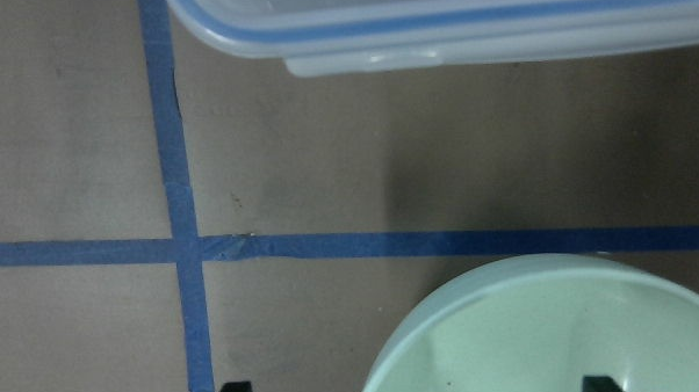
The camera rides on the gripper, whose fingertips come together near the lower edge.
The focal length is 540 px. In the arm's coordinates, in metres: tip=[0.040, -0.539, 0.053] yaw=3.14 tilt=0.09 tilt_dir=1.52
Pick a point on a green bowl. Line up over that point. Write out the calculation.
Green bowl: at (546, 370)
Where the gripper would land: (404, 313)
Offset right in the picture ~ 0.057 m
Offset up in the picture ~ -0.025 m
Picture right, in the arm's axes = (cos(yaw), sin(yaw)) = (cos(3.14), sin(3.14)) = (-1.000, 0.002)
Picture up, in the arm's axes = (-sin(yaw), cos(yaw)) = (-0.002, -1.000)
Move = offset right * picture right + offset up * picture up = 0.057 * (-1.000, 0.002) + (-0.025) * (-0.002, -1.000) = (-0.057, 0.025) m
New position = tip + move = (0.040, -0.539) + (-0.057, 0.025) = (-0.017, -0.514) m
Length of the move = sqrt((-0.057)**2 + 0.025**2) = 0.062 m
Lined up before the move (within 0.02 m)? 0.062 >= 0.02, so no
